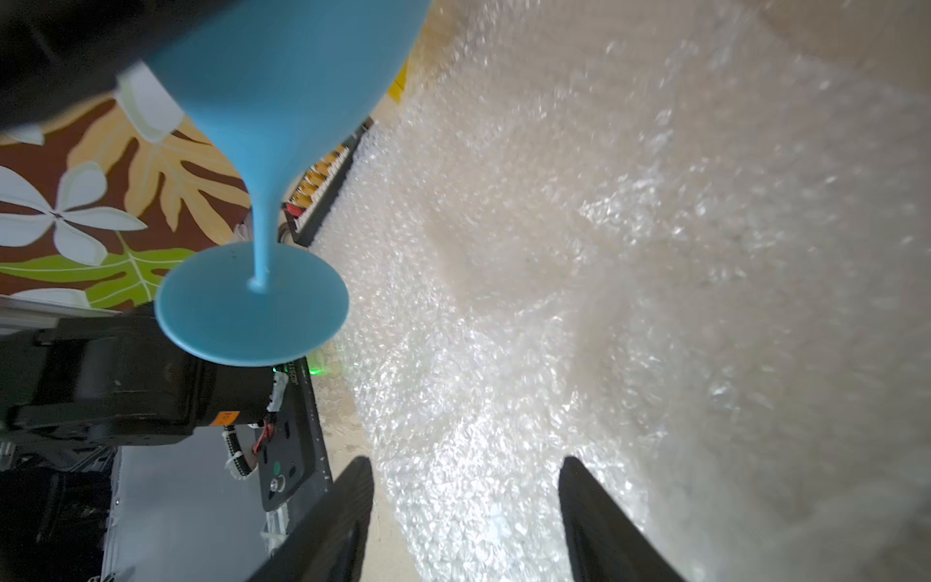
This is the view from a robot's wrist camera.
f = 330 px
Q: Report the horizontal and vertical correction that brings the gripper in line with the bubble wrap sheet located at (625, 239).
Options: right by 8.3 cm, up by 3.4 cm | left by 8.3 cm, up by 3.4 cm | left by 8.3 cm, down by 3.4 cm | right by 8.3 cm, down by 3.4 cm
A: right by 8.3 cm, up by 3.4 cm
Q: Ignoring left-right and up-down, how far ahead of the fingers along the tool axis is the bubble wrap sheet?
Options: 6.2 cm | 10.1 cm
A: 10.1 cm
